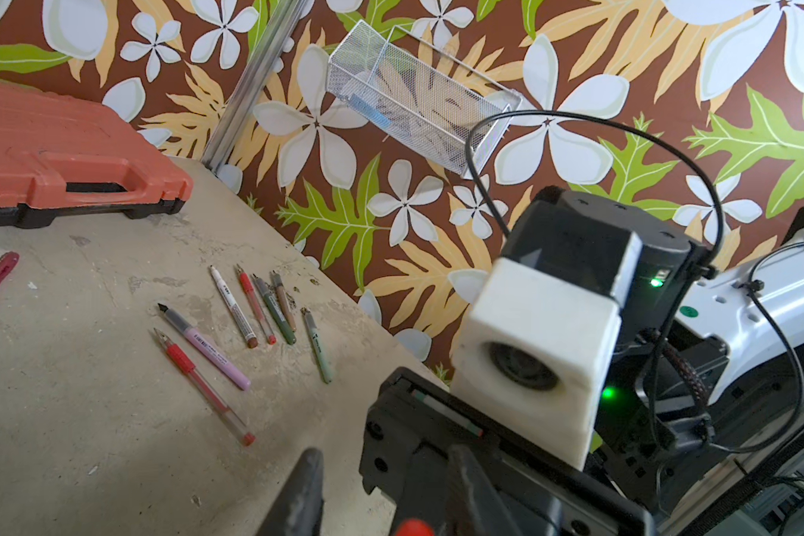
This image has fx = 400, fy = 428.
the pink pen at (174, 317) ahead of fingertips along the tool axis: 27 cm
the pink pen at (174, 317) lateral side relative to the gripper: left
